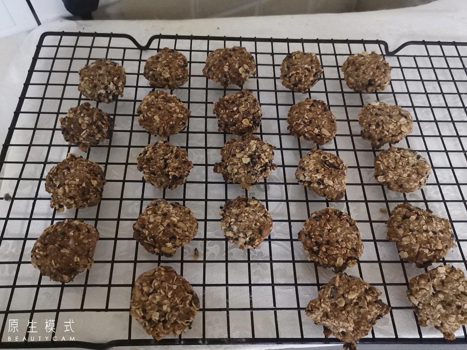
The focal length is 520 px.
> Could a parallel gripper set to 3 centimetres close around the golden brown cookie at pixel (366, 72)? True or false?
false
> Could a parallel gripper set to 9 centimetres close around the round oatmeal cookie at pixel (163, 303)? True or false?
true
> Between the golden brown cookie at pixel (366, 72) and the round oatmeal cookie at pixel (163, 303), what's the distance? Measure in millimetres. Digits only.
273
